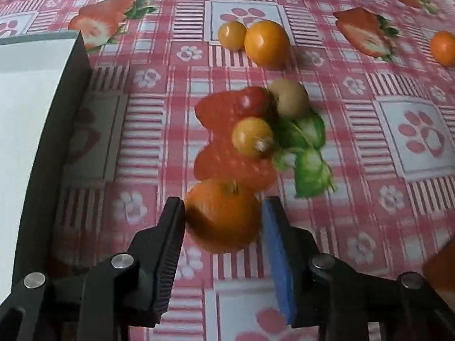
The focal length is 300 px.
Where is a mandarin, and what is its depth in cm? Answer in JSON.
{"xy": [223, 218], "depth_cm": 11.8}
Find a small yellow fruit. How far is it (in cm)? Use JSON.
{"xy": [251, 136], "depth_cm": 15.9}
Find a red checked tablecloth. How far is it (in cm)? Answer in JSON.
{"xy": [418, 68], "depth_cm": 23.8}
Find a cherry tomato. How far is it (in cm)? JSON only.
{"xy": [253, 99], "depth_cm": 17.1}
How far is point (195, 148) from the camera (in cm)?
17.3
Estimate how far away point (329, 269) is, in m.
0.07
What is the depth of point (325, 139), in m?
0.18
